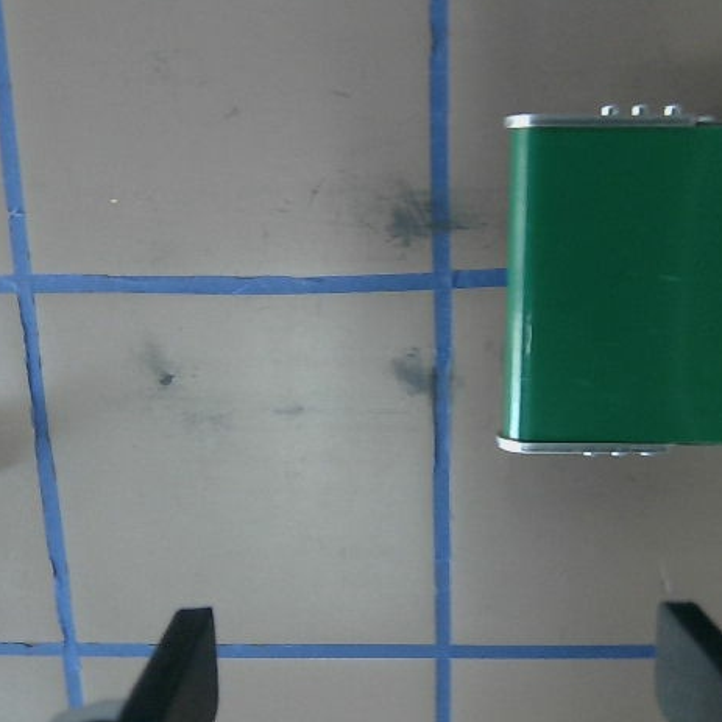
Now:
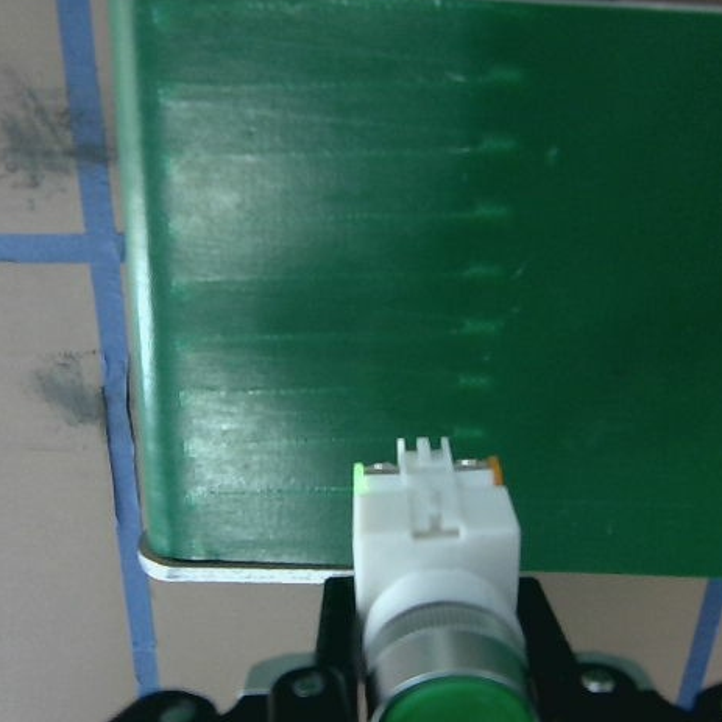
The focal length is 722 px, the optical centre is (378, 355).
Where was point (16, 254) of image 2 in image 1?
[390, 287]
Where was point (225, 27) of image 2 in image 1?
[578, 150]
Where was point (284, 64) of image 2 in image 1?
[605, 166]
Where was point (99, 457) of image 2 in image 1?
[425, 416]
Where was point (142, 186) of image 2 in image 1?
[529, 229]
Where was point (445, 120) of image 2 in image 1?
[684, 188]
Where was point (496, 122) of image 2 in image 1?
[710, 187]
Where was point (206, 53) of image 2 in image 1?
[568, 163]
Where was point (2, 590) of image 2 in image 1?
[349, 516]
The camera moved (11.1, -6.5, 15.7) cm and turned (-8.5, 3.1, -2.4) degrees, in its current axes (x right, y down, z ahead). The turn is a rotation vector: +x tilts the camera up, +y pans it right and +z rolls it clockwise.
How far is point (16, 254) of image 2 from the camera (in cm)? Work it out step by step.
Same point in image 1: (390, 287)
Lens distortion: small
With the camera's turn undone = (390, 287) rotated by (8.5, -3.1, 2.4) degrees = (356, 176)
Shift in x = 356 - 16 = 340 px
Pixels from centre = 356 - 378 = -22 px
Depth = (focal length * move right - pixels from centre * move ahead) / shift = (722 * 11.1 - (-22) * 15.7) / 340 = (8014.2 - (-345.4)) / 340 = 8359.6 / 340 = 24.6 cm
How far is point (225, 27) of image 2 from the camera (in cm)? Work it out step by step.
Same point in image 1: (578, 150)
Lens distortion: small
With the camera's turn undone = (578, 150) rotated by (8.5, -3.1, 2.4) degrees = (557, 40)
Shift in x = 557 - 225 = 332 px
Pixels from centre = 557 - 378 = 179 px
Depth = (focal length * move right - pixels from centre * move ahead) / shift = (722 * 11.1 - 179 * 15.7) / 332 = (8014.2 - 2810.3) / 332 = 5203.9 / 332 = 15.7 cm
